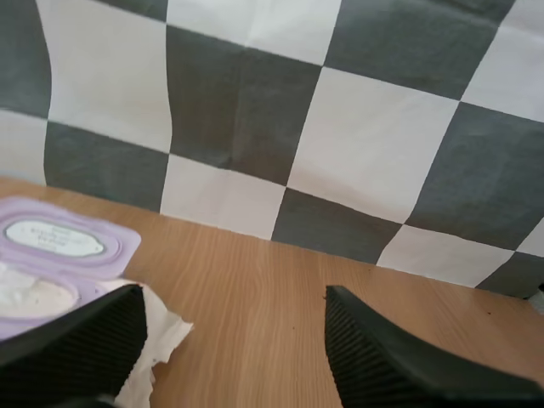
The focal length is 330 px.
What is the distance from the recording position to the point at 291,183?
0.420 m

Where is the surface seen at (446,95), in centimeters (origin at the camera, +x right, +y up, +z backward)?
(18.6, 12.1, -35.2)

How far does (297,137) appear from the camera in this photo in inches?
14.93

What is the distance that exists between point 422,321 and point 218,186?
307 millimetres

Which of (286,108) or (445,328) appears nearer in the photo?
(286,108)

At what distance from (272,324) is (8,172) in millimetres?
398

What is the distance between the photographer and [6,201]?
0.852 ft

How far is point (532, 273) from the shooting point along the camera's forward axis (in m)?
0.464

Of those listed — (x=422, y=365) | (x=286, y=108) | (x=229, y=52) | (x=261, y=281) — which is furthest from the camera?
(x=261, y=281)

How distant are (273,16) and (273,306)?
0.292 m

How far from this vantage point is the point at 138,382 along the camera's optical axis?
215 mm

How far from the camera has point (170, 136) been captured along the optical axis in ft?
1.343

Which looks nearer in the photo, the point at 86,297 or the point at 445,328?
the point at 86,297

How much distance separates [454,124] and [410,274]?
224 mm

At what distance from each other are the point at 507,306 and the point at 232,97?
481mm

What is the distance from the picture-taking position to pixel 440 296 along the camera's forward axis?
0.455 m

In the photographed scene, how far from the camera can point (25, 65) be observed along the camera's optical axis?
382mm

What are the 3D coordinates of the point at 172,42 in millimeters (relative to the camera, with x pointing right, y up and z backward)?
(-103, 169, -333)

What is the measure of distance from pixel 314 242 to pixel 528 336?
302 mm

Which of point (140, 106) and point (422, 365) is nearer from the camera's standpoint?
point (422, 365)

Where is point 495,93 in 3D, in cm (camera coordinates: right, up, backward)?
(23.9, 12.3, -35.1)

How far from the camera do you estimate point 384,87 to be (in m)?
0.345

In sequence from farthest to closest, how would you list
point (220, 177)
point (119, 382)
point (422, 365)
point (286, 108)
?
point (220, 177) > point (286, 108) > point (119, 382) > point (422, 365)
